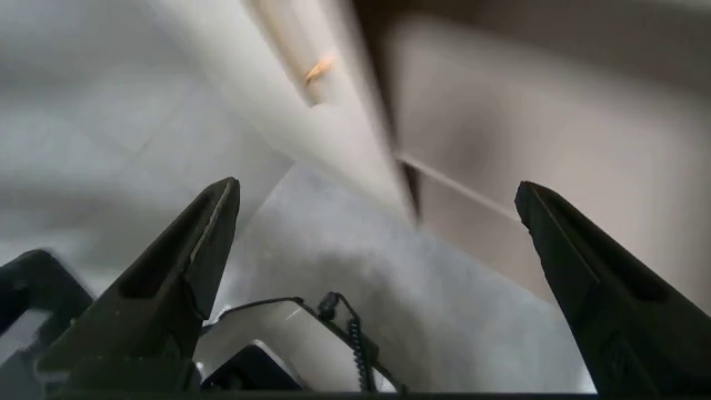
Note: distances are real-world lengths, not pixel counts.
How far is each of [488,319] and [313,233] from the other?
18.02 inches

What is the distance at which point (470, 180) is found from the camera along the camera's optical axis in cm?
45.9

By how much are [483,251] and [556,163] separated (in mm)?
285

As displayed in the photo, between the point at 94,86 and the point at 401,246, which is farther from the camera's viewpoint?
the point at 401,246

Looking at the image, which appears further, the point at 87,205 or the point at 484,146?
the point at 87,205

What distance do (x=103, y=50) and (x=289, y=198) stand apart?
1.818ft

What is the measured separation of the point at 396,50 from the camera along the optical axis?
1.854ft

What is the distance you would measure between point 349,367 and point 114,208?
1.729 ft

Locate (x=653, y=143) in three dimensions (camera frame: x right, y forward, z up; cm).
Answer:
(35.1, 42.4, 6.4)

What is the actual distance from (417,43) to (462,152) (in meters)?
0.203

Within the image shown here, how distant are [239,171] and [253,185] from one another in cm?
7.0

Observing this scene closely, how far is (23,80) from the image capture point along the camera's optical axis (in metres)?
0.491

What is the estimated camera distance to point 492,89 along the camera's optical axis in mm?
505

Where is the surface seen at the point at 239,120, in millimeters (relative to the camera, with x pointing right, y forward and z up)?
(-256, 815, 174)

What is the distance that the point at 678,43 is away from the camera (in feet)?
1.555

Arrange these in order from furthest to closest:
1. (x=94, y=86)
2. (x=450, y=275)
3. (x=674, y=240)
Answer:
1. (x=450, y=275)
2. (x=94, y=86)
3. (x=674, y=240)

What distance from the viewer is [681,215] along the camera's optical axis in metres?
0.385

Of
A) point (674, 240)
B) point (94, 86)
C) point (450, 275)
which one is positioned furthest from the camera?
point (450, 275)

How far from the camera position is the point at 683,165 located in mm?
407

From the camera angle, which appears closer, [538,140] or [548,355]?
[538,140]

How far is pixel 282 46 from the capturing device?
34.3 centimetres

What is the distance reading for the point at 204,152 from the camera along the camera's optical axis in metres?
0.790

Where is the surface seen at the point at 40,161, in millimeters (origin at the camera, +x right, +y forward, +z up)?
(-485, 561, 57)
